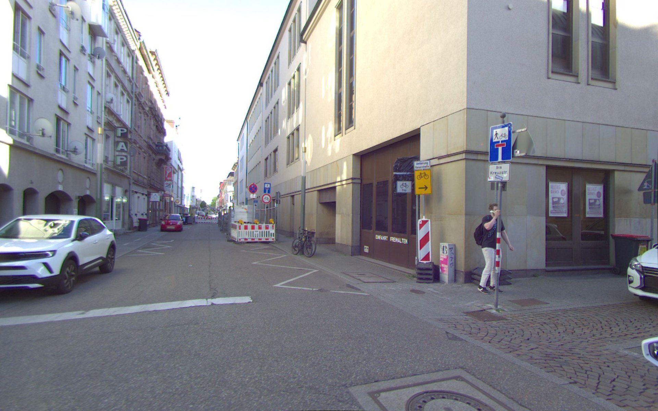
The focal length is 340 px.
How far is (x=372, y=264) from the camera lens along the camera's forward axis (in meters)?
11.1

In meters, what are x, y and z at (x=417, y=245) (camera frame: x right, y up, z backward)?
(2.21, -0.93, -8.63)

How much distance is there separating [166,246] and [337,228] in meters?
8.22

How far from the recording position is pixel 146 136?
33282 millimetres

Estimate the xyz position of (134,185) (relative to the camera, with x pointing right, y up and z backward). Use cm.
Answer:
(-1621, 175, -2777)

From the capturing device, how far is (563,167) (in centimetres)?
908

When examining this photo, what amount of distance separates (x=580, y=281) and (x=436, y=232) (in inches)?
130

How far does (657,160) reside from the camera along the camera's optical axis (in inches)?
387

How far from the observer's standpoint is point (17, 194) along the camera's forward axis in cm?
1108

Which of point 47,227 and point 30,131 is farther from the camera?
point 30,131

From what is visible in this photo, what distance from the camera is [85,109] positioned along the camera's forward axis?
17.4 m

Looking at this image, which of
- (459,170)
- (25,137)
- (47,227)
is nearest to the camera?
(459,170)

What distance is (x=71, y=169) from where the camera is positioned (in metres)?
15.5

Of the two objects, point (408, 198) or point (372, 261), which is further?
point (372, 261)

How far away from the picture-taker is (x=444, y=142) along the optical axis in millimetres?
8563

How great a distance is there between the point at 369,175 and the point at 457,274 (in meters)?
6.25

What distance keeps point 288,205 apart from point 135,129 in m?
15.2

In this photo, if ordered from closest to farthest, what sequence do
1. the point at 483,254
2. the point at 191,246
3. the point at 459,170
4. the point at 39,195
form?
the point at 483,254, the point at 459,170, the point at 39,195, the point at 191,246

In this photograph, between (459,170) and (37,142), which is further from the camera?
(37,142)

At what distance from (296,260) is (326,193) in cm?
648

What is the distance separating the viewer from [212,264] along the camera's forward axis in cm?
1029

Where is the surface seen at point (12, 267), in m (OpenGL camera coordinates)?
(-5.76, -1.04, -6.09)

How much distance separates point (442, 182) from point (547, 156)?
108 inches
